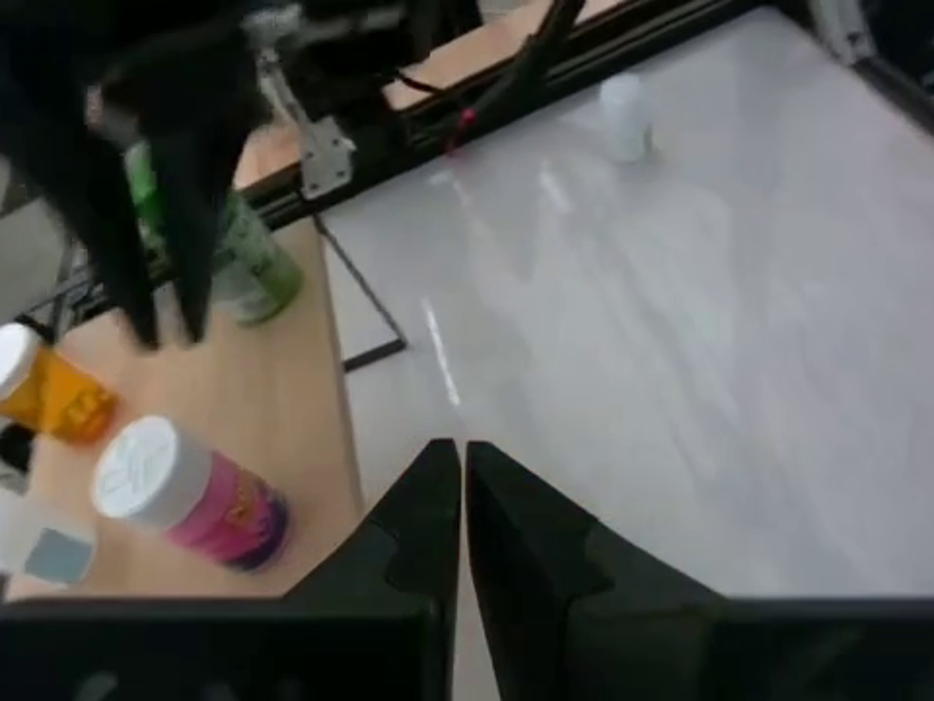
Q: In this image, is the white bottle @ column 621, row 94 narrower than 2cm?
A: No.
Q: What's the overall length of the white bottle @ column 621, row 94 (cm)? Number only.
A: 6.5
Q: From the camera, how far is the white cap @ column 154, row 468 (cm)? Number only.
A: 21.3
